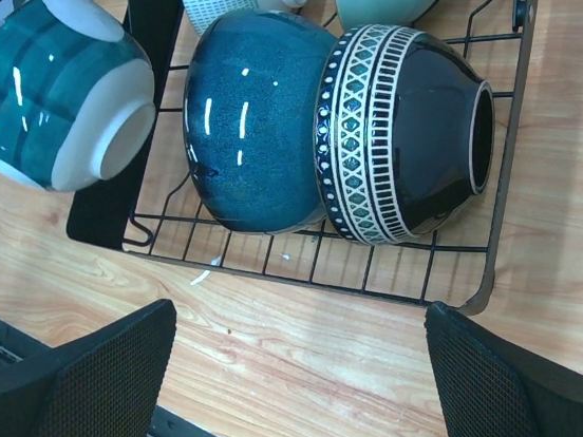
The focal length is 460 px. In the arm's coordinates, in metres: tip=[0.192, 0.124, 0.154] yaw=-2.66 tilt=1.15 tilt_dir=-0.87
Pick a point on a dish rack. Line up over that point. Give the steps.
Dish rack: at (437, 268)
Spot straight below the gripper: (411, 333)
Gap right in the image ≈ 0.019 m
Gap up in the image ≈ 0.038 m
Image right, in the arm's axes = (cos(yaw), sin(yaw)) = (cos(-2.66), sin(-2.66)) = (-0.886, -0.463)
Image up, in the arm's axes = (-sin(yaw), cos(yaw)) = (0.463, -0.886)
Move = gap right × image right + gap up × image up = 0.019 × (-0.886, -0.463) + 0.038 × (0.463, -0.886) = (0.001, -0.042) m
New position = tip + move = (0.192, 0.124) + (0.001, -0.042) = (0.193, 0.082) m
Distance to move = √(0.001² + (-0.042)²) = 0.042 m
Lined up before the move (within 0.02 m)? 0.042 ≥ 0.02, so no
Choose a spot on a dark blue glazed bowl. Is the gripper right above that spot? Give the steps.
Dark blue glazed bowl: at (263, 50)
Spot straight below the gripper: (411, 333)
Gap right in the image ≈ -0.029 m
Gap up in the image ≈ 0.118 m
Image right, in the arm's axes = (cos(yaw), sin(yaw)) = (cos(-2.66), sin(-2.66)) = (-0.886, -0.463)
Image up, in the arm's axes = (-sin(yaw), cos(yaw)) = (0.463, -0.886)
Move = gap right × image right + gap up × image up = -0.029 × (-0.886, -0.463) + 0.118 × (0.463, -0.886) = (0.080, -0.091) m
New position = tip + move = (0.192, 0.124) + (0.080, -0.091) = (0.272, 0.033) m
Distance to move = √(0.080² + (-0.091)²) = 0.121 m
Lined up (within 0.02 m)? 0.121 ≥ 0.02, so no
